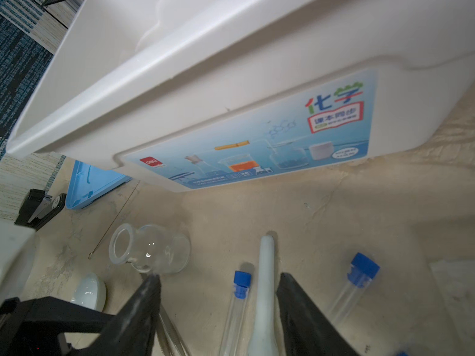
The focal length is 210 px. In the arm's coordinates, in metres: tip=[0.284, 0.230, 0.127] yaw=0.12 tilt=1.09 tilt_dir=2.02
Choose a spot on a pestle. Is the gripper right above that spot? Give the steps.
Pestle: at (265, 284)
Spot straight below the gripper: (285, 292)
Offset right in the image ≈ -0.015 m
Offset up in the image ≈ 0.006 m
Image right, in the arm's axes = (cos(yaw), sin(yaw)) = (cos(0.12), sin(0.12)) = (0.993, 0.120)
Image up, in the arm's axes = (-sin(yaw), cos(yaw)) = (-0.120, 0.993)
Move = offset right × image right + offset up × image up = -0.015 × (0.993, 0.120) + 0.006 × (-0.120, 0.993) = (-0.016, 0.004) m
New position = tip + move = (0.284, 0.230) + (-0.016, 0.004) = (0.268, 0.234) m
Length of the move = √((-0.016)² + 0.004²) = 0.016 m
Lined up (within 0.02 m)? 0.016 < 0.02, so yes
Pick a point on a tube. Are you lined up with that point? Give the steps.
Tube: at (235, 306)
Spot straight below the gripper: (285, 292)
Offset right in the image ≈ -0.049 m
Offset up in the image ≈ -0.010 m
Image right, in the arm's axes = (cos(yaw), sin(yaw)) = (cos(0.12), sin(0.12)) = (0.993, 0.120)
Image up, in the arm's axes = (-sin(yaw), cos(yaw)) = (-0.120, 0.993)
Move = offset right × image right + offset up × image up = -0.049 × (0.993, 0.120) + (-0.010) × (-0.120, 0.993) = (-0.047, -0.016) m
New position = tip + move = (0.284, 0.230) + (-0.047, -0.016) = (0.237, 0.214) m
Length of the move = √((-0.047)² + (-0.016)²) = 0.050 m
Lined up (within 0.02 m)? 0.050 ≥ 0.02, so no
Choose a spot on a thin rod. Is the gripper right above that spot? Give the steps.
Thin rod: at (117, 215)
Spot straight below the gripper: (285, 292)
Offset right in the image ≈ -0.259 m
Offset up in the image ≈ 0.109 m
Image right, in the arm's axes = (cos(yaw), sin(yaw)) = (cos(0.12), sin(0.12)) = (0.993, 0.120)
Image up, in the arm's axes = (-sin(yaw), cos(yaw)) = (-0.120, 0.993)
Move = offset right × image right + offset up × image up = -0.259 × (0.993, 0.120) + 0.109 × (-0.120, 0.993) = (-0.270, 0.077) m
New position = tip + move = (0.284, 0.230) + (-0.270, 0.077) = (0.014, 0.307) m
Length of the move = √((-0.270)² + 0.077²) = 0.281 m
Lined up (within 0.02 m)? 0.281 ≥ 0.02, so no
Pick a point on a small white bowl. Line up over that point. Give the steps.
Small white bowl: at (90, 294)
Spot straight below the gripper: (285, 292)
Offset right in the image ≈ -0.269 m
Offset up in the image ≈ 0.002 m
Image right, in the arm's axes = (cos(yaw), sin(yaw)) = (cos(0.12), sin(0.12)) = (0.993, 0.120)
Image up, in the arm's axes = (-sin(yaw), cos(yaw)) = (-0.120, 0.993)
Move = offset right × image right + offset up × image up = -0.269 × (0.993, 0.120) + 0.002 × (-0.120, 0.993) = (-0.267, -0.030) m
New position = tip + move = (0.284, 0.230) + (-0.267, -0.030) = (0.017, 0.200) m
Length of the move = √((-0.267)² + (-0.030)²) = 0.269 m
Lined up to begin with (within 0.02 m)? 0.269 ≥ 0.02, so no
